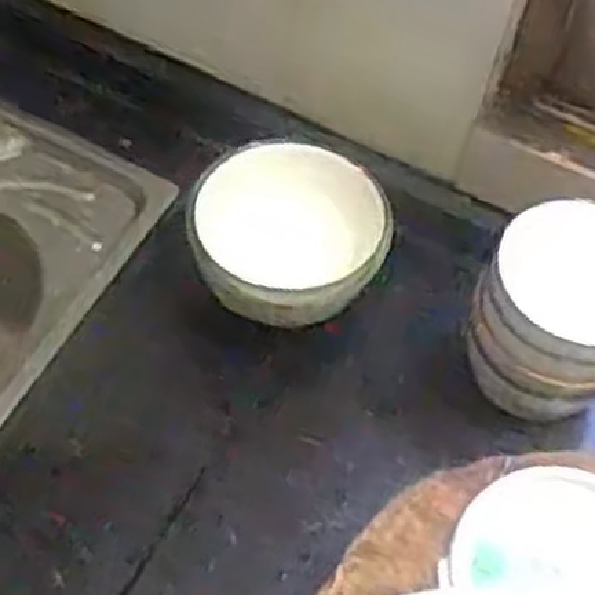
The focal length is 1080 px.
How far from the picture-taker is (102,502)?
2.223 feet

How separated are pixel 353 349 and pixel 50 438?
0.685 ft

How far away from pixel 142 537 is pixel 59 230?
0.821 ft

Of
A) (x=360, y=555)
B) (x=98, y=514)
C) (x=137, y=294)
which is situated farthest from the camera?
(x=137, y=294)

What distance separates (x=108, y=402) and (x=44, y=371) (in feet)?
0.17

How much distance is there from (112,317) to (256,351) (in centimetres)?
10.8

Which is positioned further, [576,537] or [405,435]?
[405,435]

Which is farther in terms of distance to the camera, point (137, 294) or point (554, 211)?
point (137, 294)

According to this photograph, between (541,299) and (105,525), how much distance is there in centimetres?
30.1

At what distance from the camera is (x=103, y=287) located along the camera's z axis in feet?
2.54

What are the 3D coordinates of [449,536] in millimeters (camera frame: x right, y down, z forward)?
(85, 134, 602)

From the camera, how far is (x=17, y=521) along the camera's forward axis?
669mm

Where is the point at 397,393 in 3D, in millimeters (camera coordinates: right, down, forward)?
(67, 64, 725)

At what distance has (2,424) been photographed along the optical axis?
701 mm

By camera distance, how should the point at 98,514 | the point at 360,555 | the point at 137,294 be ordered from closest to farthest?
the point at 360,555
the point at 98,514
the point at 137,294

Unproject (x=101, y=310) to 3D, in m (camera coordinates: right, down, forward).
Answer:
(-0.138, 0.009, 0.761)

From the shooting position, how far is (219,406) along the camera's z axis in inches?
28.08

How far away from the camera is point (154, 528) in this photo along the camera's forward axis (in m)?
0.67

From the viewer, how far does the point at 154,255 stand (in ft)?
2.60

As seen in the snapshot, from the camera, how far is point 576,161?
714mm

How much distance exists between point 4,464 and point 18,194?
0.747 ft

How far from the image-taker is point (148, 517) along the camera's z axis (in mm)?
670

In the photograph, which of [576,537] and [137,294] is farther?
[137,294]
